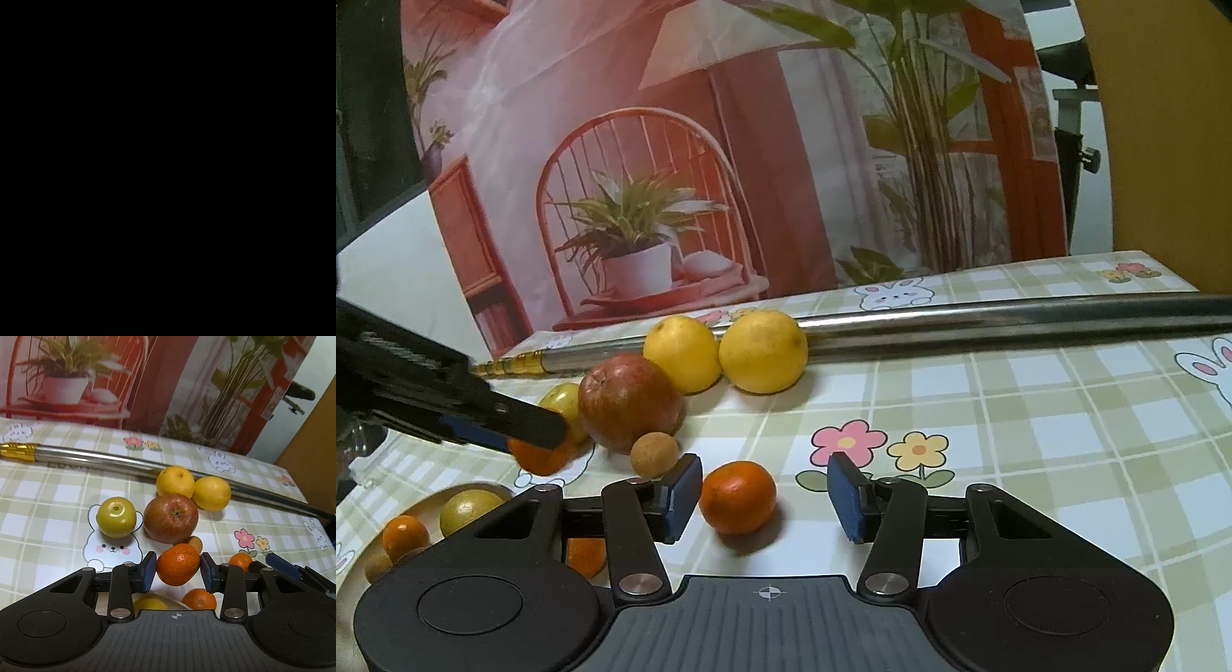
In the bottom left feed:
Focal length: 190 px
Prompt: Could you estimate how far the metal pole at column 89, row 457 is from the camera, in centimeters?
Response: 26.8 cm

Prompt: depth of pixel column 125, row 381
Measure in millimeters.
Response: 464 mm

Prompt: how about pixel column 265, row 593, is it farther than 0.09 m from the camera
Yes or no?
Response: no

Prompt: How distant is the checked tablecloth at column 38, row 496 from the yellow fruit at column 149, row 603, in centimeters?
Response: 20.1 cm

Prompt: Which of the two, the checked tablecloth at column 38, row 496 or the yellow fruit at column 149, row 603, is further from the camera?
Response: the checked tablecloth

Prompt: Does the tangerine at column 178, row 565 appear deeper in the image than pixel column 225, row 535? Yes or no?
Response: no

